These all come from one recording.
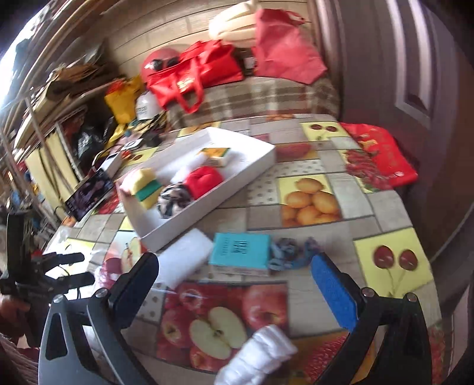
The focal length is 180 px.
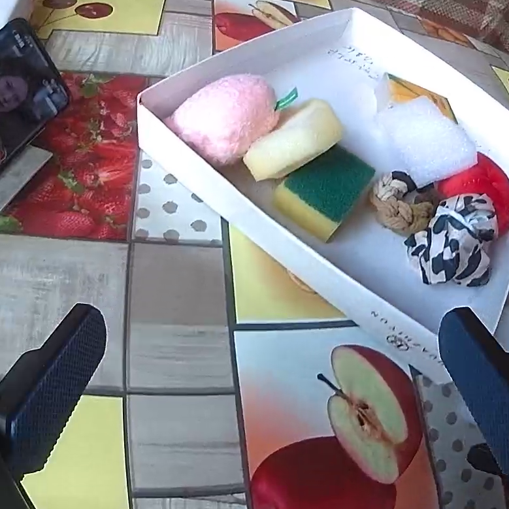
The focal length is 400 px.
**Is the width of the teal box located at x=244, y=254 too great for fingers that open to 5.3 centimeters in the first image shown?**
Yes

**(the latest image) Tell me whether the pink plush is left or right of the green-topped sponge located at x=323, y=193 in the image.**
left

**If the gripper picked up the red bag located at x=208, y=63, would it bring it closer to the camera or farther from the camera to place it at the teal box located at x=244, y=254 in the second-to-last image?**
closer

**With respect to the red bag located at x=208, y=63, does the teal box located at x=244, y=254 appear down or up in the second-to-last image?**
down

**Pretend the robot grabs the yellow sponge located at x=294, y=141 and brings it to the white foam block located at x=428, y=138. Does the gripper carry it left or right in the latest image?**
right

